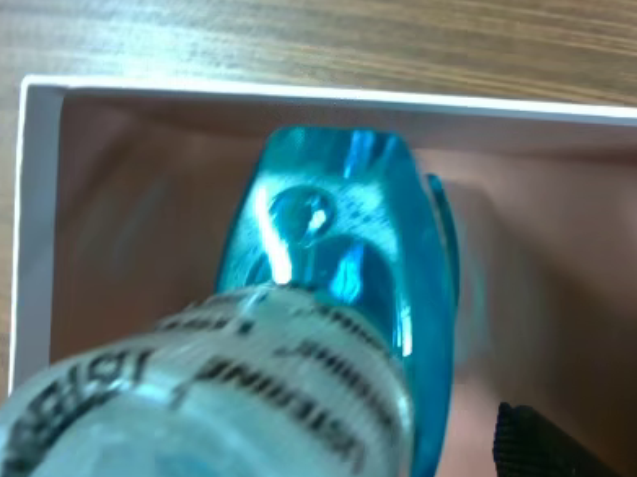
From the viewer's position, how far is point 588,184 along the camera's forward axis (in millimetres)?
186

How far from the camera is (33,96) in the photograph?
13.2 centimetres

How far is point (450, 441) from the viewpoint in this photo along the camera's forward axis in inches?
8.03

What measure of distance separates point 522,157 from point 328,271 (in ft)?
0.380

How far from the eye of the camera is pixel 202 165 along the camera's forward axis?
22.1cm

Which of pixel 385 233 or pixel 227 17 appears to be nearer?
pixel 385 233

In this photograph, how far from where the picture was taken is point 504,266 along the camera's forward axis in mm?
195

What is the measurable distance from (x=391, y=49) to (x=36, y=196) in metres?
0.134

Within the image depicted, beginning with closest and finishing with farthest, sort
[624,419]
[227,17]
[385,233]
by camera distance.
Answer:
1. [385,233]
2. [624,419]
3. [227,17]

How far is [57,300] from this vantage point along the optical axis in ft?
0.472

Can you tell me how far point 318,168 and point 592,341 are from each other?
137 mm

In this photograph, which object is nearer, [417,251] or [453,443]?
[417,251]

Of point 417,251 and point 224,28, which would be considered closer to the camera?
point 417,251

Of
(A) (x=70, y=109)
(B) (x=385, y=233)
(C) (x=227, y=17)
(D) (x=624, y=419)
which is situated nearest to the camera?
(B) (x=385, y=233)

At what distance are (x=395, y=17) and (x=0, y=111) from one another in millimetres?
180

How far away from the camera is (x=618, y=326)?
186mm

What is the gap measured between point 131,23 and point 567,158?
18.6 centimetres

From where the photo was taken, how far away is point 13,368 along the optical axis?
5.44 inches

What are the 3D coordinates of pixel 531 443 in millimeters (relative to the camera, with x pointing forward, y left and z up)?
(76, -32, -30)

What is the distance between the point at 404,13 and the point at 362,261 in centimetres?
13.3

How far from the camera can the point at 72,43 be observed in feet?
0.775

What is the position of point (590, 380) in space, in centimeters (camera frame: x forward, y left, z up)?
(19.0, -10.2, -5.3)

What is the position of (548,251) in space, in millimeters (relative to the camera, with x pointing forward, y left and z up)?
(191, -86, -5)
